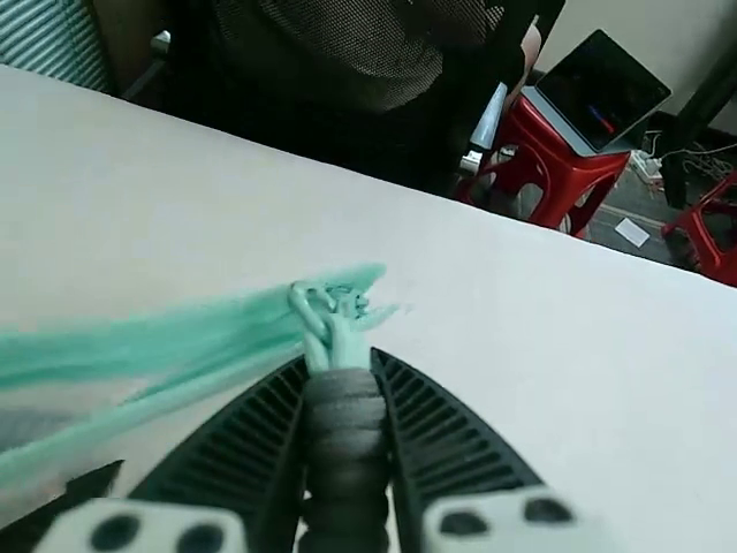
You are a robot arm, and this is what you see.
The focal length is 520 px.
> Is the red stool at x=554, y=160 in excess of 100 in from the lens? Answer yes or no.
no
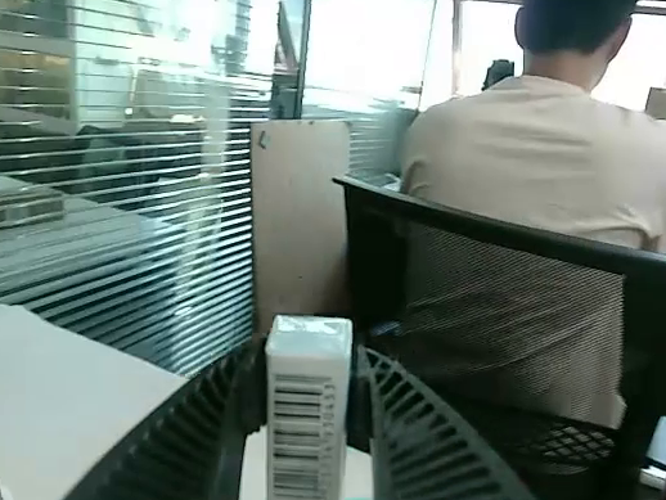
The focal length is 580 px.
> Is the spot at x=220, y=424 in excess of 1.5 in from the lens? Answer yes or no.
yes
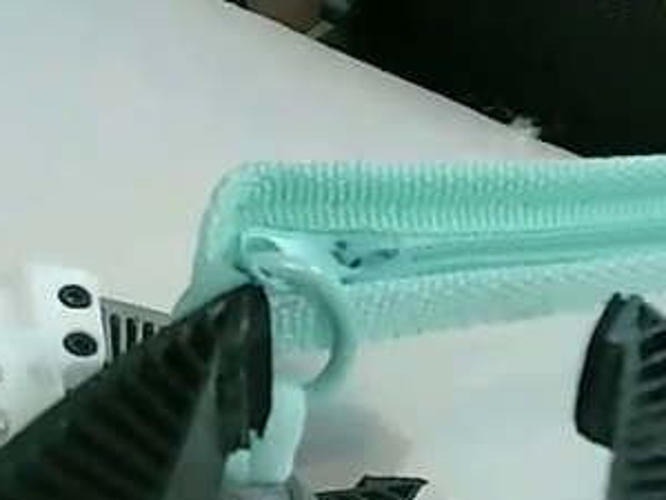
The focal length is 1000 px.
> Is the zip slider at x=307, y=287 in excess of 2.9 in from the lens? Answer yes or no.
yes
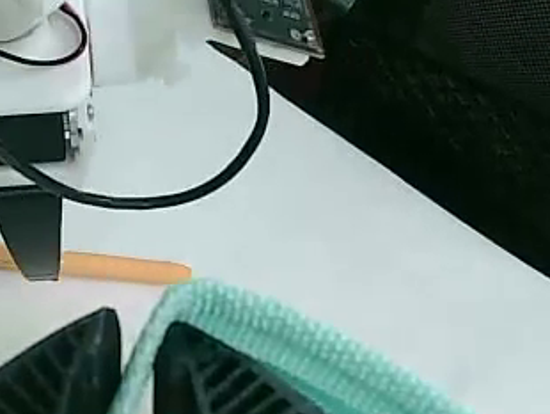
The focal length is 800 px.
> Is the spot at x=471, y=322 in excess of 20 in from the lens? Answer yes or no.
no
